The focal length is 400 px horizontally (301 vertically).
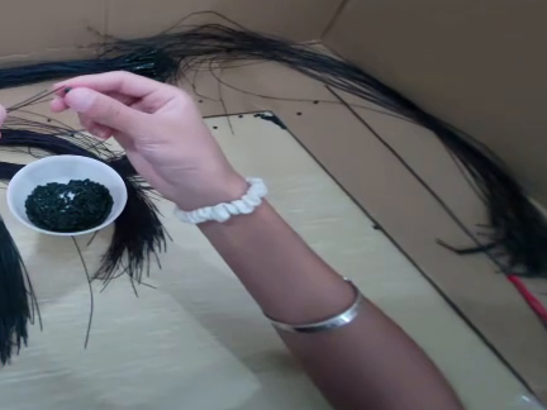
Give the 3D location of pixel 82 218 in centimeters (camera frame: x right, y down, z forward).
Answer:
(-17.2, 2.9, 38.6)

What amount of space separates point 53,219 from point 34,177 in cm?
6.2

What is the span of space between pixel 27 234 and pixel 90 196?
0.084 m

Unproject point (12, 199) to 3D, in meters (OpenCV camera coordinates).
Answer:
(-0.226, 0.009, 0.335)

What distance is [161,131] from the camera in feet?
0.717

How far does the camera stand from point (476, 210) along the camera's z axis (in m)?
0.566

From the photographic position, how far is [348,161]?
0.566 m

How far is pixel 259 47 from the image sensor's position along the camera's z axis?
65.5 cm

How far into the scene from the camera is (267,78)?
627 mm

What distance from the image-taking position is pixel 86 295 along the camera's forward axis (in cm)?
36.2

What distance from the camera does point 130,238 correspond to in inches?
15.98

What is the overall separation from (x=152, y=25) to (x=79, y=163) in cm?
30.8

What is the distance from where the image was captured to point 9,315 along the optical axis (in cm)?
32.4

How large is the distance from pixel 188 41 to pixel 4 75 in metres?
0.289

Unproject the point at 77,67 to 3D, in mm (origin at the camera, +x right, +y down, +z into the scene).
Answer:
(-248, -255, 508)

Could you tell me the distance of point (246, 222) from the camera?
0.271 metres
